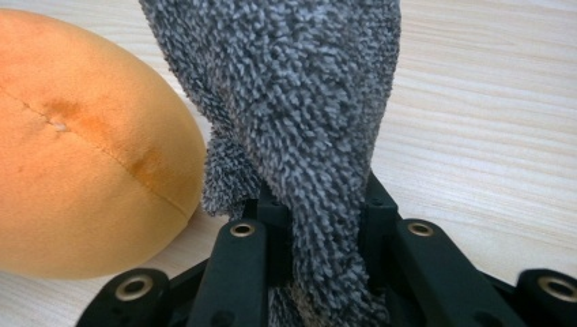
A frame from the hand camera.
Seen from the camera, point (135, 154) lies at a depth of 12.3 centimetres.
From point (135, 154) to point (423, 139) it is 18.0 centimetres.
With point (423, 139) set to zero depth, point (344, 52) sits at -13.5 centimetres.
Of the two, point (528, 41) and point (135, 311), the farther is point (528, 41).
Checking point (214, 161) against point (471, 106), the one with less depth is point (214, 161).
